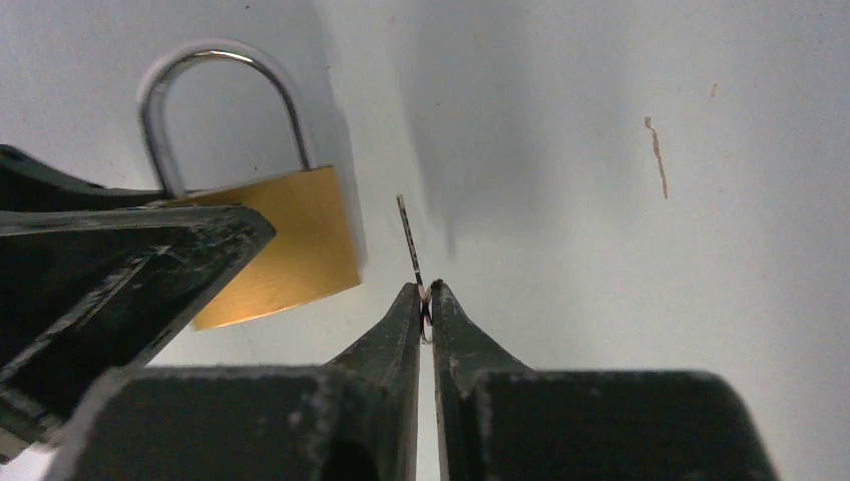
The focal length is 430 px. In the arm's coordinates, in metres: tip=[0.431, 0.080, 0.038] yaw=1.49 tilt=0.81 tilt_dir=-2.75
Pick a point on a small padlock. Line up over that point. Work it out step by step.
Small padlock: at (302, 270)
Where the gripper would land: (453, 275)
Error right in the picture ≈ -0.055 m
Error up in the picture ≈ 0.002 m
Picture right, in the arm's axes = (cos(yaw), sin(yaw)) = (cos(1.49), sin(1.49)) = (0.081, 0.997)
Picture up, in the arm's axes = (-sin(yaw), cos(yaw)) = (-0.997, 0.081)
Move = error right × picture right + error up × picture up = -0.055 × (0.081, 0.997) + 0.002 × (-0.997, 0.081) = (-0.006, -0.055) m
Goal = tip + move = (0.431, 0.080) + (-0.006, -0.055) = (0.425, 0.025) m
Length of the move = √((-0.006)² + (-0.055)²) = 0.055 m
Lined up before moving (within 0.02 m)? 0.055 ≥ 0.02, so no
